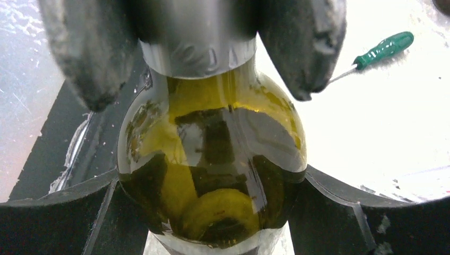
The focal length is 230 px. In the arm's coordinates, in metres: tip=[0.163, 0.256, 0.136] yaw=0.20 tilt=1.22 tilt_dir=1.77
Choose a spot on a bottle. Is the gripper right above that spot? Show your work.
Bottle: at (211, 146)
Going straight down, the gripper lands at: (220, 155)
Error right in the picture ≈ -0.001 m
Error up in the picture ≈ -0.016 m, after correcting for the viewing angle (in raw pixels, the point is above the landing spot)
Picture right, in the arm's axes = (cos(yaw), sin(yaw)) = (cos(0.20), sin(0.20)) = (0.980, 0.199)
Picture up, in the arm's axes = (-sin(yaw), cos(yaw)) = (-0.199, 0.980)
Move = error right × picture right + error up × picture up = -0.001 × (0.980, 0.199) + (-0.016) × (-0.199, 0.980) = (0.002, -0.016) m
New position = tip + move = (0.163, 0.256) + (0.002, -0.016) = (0.165, 0.240) m
Length of the move = √(0.002² + (-0.016)²) = 0.016 m
Lined up (within 0.02 m)? 0.016 < 0.02, so yes
